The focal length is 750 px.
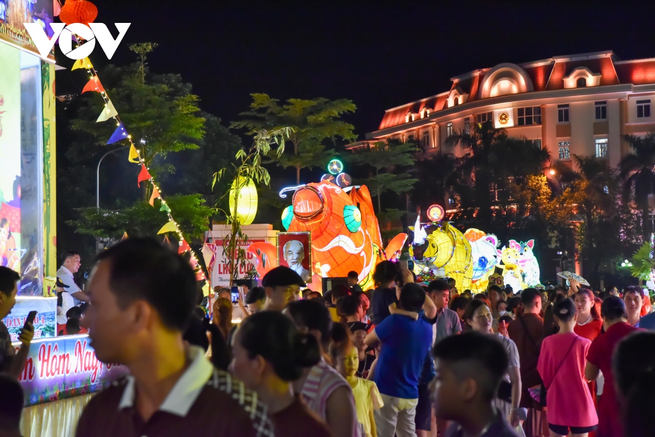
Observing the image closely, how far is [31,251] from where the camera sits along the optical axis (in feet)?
29.0

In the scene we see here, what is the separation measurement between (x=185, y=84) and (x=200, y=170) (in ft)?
16.7

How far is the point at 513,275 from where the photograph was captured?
96.4 ft

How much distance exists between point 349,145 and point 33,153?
50.7 m

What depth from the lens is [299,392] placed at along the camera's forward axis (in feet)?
9.89

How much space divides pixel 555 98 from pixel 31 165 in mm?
44330

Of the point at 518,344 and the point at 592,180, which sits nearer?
the point at 518,344

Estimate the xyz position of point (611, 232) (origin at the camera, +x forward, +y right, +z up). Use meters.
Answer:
(38.41, 14.61, -0.73)

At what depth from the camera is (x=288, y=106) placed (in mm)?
34906

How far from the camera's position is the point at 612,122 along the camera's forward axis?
47.7m

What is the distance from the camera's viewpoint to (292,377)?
8.75 feet

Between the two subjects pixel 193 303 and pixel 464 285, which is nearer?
pixel 193 303

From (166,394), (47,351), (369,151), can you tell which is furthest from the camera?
(369,151)

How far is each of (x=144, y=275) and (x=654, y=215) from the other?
47872 mm

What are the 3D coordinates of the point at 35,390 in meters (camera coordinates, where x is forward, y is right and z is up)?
(5.28, -2.07, -1.22)

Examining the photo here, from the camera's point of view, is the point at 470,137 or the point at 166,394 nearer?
the point at 166,394

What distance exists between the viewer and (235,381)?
1.90m

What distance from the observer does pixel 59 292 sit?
37.5 ft

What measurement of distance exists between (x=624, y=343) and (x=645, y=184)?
39842 millimetres

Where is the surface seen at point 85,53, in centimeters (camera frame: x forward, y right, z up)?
(915, -296, 203)

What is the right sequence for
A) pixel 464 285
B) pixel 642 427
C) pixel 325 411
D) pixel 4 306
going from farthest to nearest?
pixel 464 285 → pixel 4 306 → pixel 325 411 → pixel 642 427

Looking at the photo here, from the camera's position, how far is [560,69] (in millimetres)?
49219

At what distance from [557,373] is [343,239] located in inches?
531
